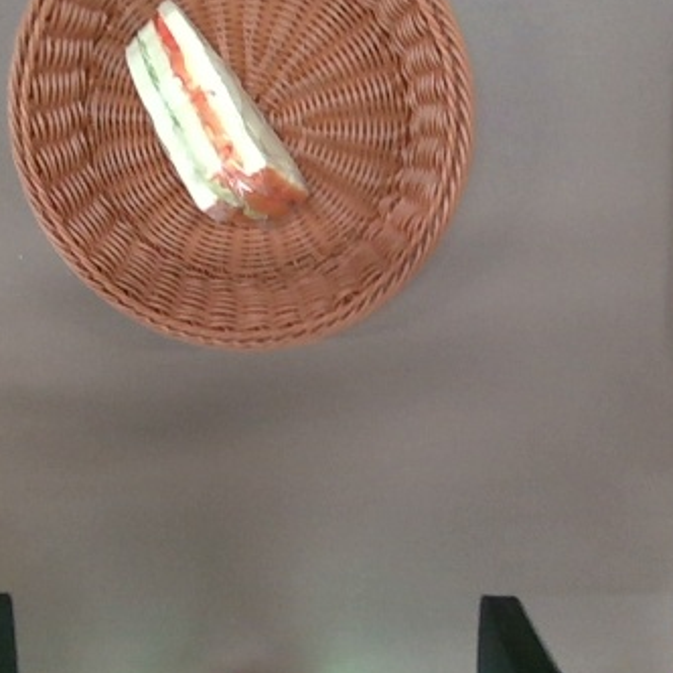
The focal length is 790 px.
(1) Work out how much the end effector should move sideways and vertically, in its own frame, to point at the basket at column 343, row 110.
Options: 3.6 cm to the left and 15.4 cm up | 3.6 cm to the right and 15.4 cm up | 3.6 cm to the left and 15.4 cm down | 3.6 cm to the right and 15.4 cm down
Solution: 3.6 cm to the right and 15.4 cm up
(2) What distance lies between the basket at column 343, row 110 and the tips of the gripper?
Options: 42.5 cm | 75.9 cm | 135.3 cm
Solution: 42.5 cm
